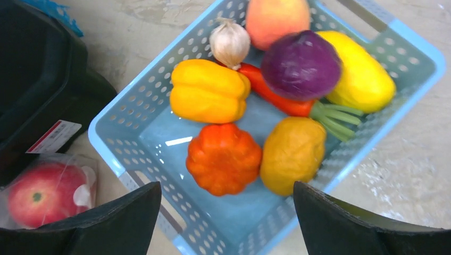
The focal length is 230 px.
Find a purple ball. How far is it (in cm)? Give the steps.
Location: (301, 65)
Edge pixels: (267, 84), (336, 50)
Apparent span = √((336 − 267)² + (84 − 50)²) = 77 px
Actual span ≈ 6.9 cm
Distance = focal length × actual span ÷ apparent span = 230 × 6.9 ÷ 77 = 20.6 cm
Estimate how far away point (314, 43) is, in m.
0.204
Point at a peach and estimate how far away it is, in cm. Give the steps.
Location: (277, 16)
Edge pixels: (245, 25), (309, 25)
Apparent span = 309 − 245 = 64 px
Actual span ≈ 7.0 cm
Distance = focal length × actual span ÷ apparent span = 230 × 7.0 ÷ 64 = 25.2 cm
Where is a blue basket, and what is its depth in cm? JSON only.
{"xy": [111, 128], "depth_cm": 25.3}
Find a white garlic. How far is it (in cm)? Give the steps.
Location: (230, 42)
Edge pixels: (212, 31), (247, 54)
Apparent span = √((247 − 212)² + (54 − 31)²) = 42 px
Actual span ≈ 4.7 cm
Distance = focal length × actual span ÷ apparent span = 230 × 4.7 ÷ 42 = 25.7 cm
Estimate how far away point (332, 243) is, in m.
0.092
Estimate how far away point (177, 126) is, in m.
0.311
